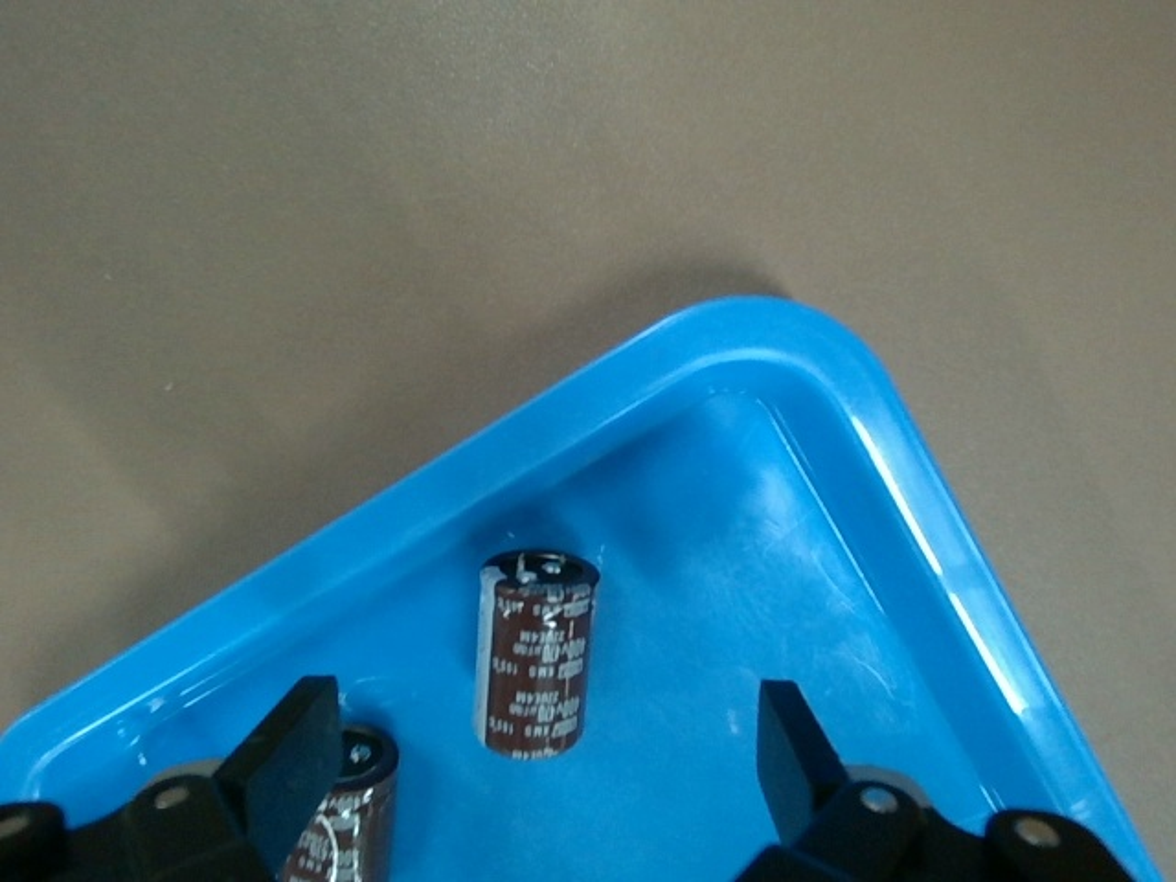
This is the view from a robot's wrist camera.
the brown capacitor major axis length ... 2 inches
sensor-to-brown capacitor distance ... 7 inches
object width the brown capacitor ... 1 inch
